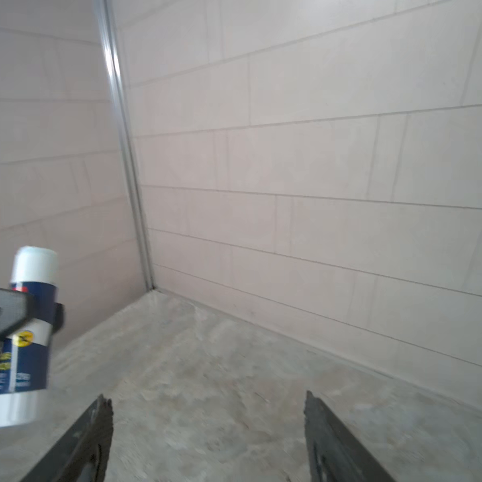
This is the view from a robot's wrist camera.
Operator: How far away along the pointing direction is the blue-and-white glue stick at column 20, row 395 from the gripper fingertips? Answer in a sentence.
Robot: Along where the gripper points, the separation between its tips and the blue-and-white glue stick is 37 millimetres.
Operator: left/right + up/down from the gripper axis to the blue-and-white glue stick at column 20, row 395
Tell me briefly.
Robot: It's 97 millimetres left and 37 millimetres down.
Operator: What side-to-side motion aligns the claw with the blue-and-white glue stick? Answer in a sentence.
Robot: The sideways correction needed to align the end effector with the blue-and-white glue stick is 97 millimetres left.
